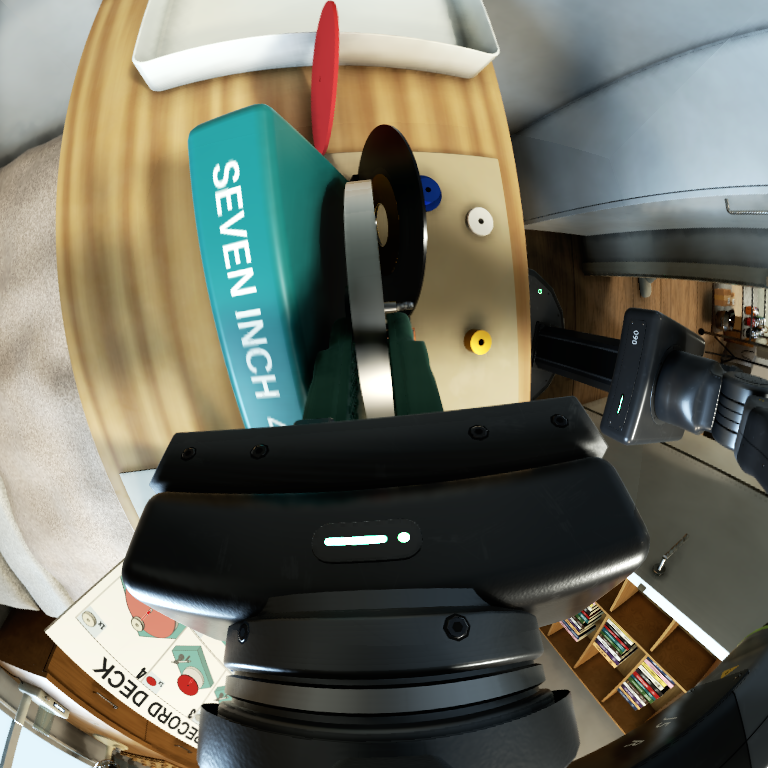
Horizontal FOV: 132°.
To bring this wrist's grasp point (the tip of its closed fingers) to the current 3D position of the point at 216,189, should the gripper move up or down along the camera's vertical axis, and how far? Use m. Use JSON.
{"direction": "up", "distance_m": 0.043}

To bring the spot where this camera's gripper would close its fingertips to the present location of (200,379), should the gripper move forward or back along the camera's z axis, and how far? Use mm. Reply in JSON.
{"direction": "forward", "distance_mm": 178}

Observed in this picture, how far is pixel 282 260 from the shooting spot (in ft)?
0.35

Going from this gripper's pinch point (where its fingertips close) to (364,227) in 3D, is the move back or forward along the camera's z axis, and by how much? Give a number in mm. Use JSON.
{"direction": "back", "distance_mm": 25}

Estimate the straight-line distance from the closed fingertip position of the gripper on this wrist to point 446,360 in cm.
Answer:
25.6

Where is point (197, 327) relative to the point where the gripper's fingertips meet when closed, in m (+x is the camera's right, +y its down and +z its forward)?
(-0.201, -0.038, 0.164)

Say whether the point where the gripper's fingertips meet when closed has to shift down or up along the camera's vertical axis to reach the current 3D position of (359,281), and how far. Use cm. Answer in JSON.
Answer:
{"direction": "up", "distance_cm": 1.8}

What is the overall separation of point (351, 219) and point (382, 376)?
0.07 meters

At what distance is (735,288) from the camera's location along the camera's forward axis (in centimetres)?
210.2

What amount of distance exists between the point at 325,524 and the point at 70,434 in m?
0.88

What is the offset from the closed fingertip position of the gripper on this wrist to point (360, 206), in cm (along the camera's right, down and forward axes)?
(-0.5, -5.8, -2.1)

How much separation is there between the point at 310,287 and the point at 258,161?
5.6 cm

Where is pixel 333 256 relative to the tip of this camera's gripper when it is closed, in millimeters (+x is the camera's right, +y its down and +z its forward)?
(-23, -47, 16)

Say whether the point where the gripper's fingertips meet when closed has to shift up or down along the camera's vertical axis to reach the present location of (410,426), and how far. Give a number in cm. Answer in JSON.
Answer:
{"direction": "down", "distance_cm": 3.5}

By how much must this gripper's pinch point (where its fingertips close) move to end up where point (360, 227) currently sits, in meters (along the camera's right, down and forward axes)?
(-0.005, -0.045, -0.025)

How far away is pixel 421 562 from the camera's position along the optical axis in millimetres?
49

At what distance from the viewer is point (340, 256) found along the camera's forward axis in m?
0.20

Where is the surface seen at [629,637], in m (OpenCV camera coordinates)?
(1.180, 1.219, 0.953)

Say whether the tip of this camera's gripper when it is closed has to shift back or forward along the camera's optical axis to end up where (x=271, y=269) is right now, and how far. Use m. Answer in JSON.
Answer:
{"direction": "back", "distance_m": 0.057}

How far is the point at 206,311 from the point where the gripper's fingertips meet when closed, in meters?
0.26
